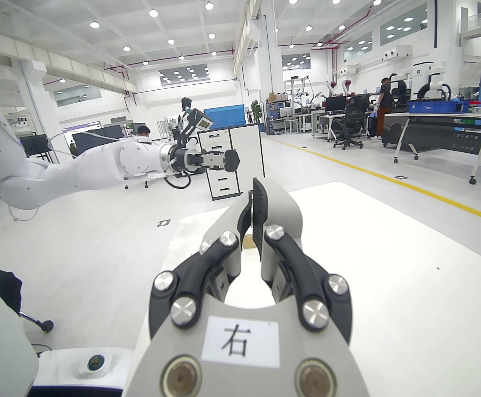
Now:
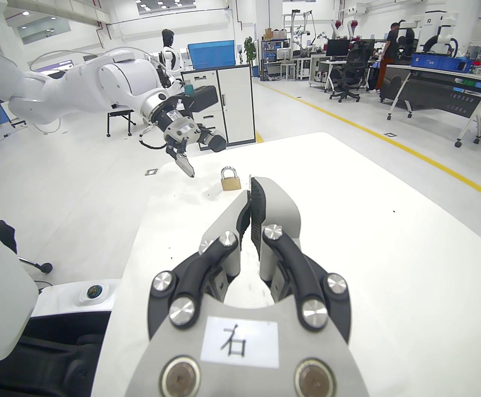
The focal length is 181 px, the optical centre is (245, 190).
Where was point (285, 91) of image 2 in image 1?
[290, 142]
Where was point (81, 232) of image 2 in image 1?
[88, 286]
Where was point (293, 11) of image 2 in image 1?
[292, 77]
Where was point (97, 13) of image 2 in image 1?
[126, 84]
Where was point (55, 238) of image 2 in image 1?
[61, 292]
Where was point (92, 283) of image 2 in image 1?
[94, 351]
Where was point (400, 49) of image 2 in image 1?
[395, 99]
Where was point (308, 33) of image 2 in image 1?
[306, 94]
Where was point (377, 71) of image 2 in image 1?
[375, 120]
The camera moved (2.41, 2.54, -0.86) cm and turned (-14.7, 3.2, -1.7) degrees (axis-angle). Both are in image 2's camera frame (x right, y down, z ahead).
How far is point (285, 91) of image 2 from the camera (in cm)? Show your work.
Match in image 1: (290, 142)
Lens distortion: small
Without the rotation = (290, 142) rotated by (14.7, -3.2, 1.7) degrees = (286, 90)
Parallax in x = 286 - 285 = 1 px, too small to triangulate
Depth ≈ 510.7 cm
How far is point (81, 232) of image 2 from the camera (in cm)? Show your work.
Match in image 1: (88, 286)
Lens distortion: too large to triangulate
Depth ≈ 134.2 cm
